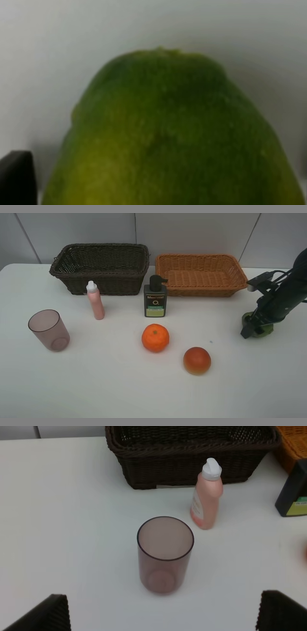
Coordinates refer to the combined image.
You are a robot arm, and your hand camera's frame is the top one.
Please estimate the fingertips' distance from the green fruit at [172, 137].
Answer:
About 4.2 centimetres.
